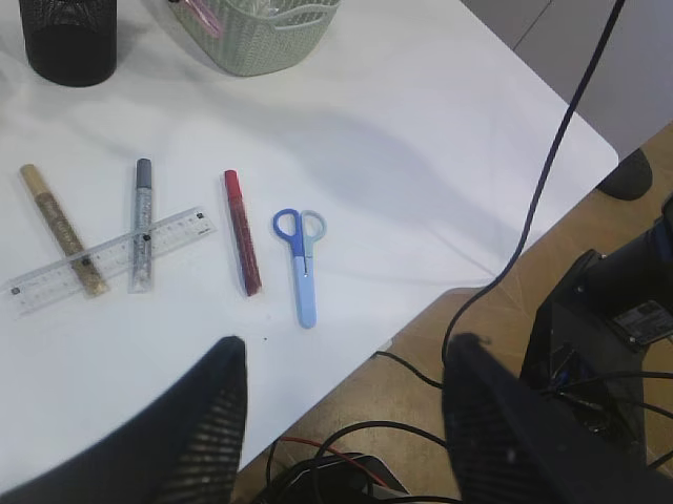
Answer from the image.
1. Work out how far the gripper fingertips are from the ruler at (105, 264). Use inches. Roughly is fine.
14 inches
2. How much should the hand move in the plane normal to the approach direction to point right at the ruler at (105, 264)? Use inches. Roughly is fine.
7 inches left; 4 inches down
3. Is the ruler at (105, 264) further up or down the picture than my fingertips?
up
